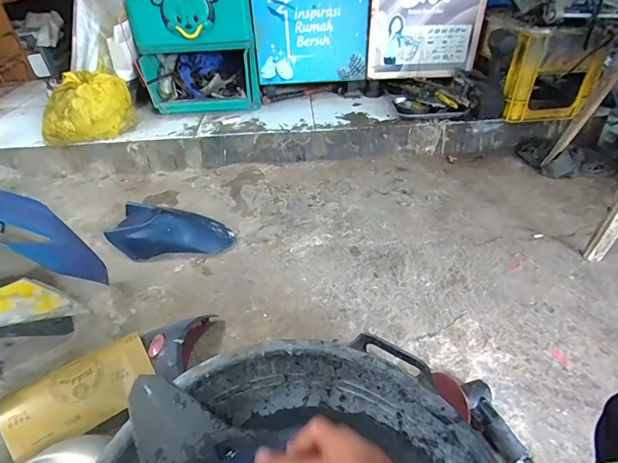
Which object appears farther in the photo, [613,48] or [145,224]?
[613,48]

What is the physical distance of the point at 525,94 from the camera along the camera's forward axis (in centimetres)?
122.0

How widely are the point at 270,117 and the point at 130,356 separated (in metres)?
0.943

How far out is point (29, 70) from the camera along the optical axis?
1.893m

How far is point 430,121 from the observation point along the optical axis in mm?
1284

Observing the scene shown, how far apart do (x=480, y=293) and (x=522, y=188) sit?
47.0cm

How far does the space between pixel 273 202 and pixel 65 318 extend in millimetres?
604

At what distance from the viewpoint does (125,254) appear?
0.988 metres

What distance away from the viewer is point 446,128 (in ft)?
4.248

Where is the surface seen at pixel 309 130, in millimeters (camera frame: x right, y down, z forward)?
(0, -330, 1280)

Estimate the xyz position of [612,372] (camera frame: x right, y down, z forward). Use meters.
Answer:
(0.564, 0.261, 0.726)

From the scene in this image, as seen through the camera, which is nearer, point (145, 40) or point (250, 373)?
point (250, 373)

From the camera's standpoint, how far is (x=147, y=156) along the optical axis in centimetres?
130.7

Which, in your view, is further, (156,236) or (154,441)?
(156,236)

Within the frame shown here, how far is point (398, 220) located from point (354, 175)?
10.70 inches

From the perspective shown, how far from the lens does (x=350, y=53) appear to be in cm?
137.7

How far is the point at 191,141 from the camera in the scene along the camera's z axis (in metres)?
1.292

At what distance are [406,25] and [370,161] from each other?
48.3 centimetres

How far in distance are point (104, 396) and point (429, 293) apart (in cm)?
67.1

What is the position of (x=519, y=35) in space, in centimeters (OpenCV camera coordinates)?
(60.9, -56.8, 113.3)

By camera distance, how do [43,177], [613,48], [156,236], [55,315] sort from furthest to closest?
[43,177], [613,48], [156,236], [55,315]

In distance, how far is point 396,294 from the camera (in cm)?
88.6

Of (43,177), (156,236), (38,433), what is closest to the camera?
(38,433)
